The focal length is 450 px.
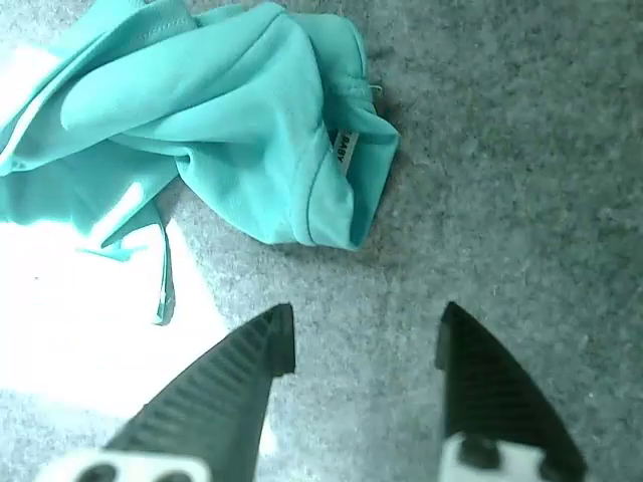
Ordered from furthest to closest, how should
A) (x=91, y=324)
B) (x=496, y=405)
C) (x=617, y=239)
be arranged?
1. (x=91, y=324)
2. (x=617, y=239)
3. (x=496, y=405)

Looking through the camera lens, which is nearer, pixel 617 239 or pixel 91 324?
pixel 617 239

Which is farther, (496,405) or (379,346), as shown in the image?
(379,346)

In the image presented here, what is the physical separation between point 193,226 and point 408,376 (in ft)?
0.436

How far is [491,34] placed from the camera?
0.208 meters

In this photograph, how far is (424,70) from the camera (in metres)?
0.212

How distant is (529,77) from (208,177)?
0.153 m

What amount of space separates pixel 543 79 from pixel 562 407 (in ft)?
0.506

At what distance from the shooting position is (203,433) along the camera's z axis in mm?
84

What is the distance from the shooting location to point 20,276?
250mm

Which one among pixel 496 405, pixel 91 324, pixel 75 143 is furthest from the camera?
pixel 91 324

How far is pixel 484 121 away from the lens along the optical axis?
8.32 inches

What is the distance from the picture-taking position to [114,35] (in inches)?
6.95

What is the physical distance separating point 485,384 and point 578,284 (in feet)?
0.468

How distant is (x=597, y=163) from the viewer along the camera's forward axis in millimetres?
207

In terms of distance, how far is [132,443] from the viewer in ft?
0.263

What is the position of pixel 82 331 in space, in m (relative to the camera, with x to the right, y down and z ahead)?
(-0.129, 0.049, 0.249)

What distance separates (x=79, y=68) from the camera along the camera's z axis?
0.575ft

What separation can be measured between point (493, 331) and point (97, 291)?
0.203m

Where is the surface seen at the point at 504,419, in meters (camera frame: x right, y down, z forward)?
(0.035, 0.034, 0.087)

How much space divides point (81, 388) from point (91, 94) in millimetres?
164

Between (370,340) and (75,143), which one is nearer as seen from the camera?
(75,143)

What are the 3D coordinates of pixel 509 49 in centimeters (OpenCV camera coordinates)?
(8.7, -8.7, 20.7)
